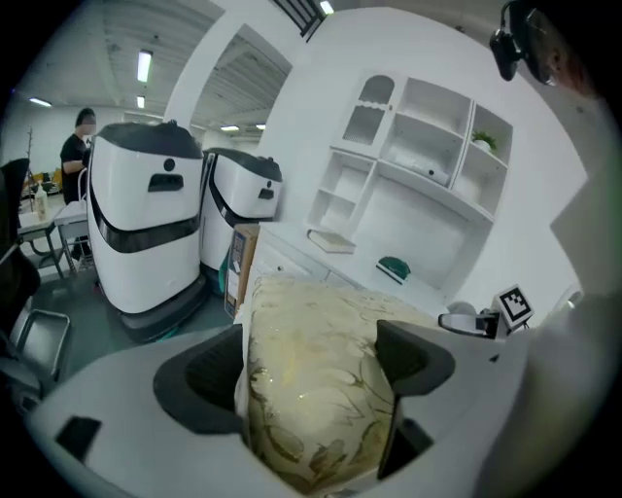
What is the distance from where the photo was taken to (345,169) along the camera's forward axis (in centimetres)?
103.0

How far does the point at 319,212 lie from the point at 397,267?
66.5cm

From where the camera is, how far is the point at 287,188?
4.374ft

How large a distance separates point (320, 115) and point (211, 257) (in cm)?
149.9

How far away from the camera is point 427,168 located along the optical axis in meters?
0.571

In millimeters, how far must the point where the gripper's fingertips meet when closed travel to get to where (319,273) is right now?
458

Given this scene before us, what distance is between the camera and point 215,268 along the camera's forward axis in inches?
39.48

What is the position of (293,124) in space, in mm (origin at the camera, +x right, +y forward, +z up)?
(-153, 1179, 1229)

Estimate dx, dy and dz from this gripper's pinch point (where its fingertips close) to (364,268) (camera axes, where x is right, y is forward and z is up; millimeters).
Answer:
(245, 536, -33)

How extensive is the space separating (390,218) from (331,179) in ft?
1.611

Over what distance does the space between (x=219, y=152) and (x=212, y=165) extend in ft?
0.353

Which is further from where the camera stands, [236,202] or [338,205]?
[338,205]

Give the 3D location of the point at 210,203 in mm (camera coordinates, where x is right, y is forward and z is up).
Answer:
(-685, 878, 322)

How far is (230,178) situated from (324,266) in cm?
82.7

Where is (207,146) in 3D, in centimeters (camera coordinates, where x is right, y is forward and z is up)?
(-408.5, 444.1, 416.3)

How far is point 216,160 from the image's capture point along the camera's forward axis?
2.657 ft

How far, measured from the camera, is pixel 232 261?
818 mm

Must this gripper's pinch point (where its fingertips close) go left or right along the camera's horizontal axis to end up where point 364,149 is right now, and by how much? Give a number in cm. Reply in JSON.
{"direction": "right", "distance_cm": 30.3}

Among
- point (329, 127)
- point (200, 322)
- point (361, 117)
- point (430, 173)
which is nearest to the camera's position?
point (430, 173)

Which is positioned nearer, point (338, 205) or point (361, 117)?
point (361, 117)

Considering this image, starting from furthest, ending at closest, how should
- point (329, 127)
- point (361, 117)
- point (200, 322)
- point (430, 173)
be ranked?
point (329, 127) → point (200, 322) → point (361, 117) → point (430, 173)

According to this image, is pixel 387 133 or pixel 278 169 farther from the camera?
pixel 278 169

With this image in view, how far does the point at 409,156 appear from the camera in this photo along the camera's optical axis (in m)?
0.780

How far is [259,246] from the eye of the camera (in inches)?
28.22

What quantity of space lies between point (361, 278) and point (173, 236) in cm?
90.9

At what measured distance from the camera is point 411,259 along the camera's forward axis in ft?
2.935

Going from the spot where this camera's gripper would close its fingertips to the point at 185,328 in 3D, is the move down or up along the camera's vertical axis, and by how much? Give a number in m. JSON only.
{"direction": "down", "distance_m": 0.472}
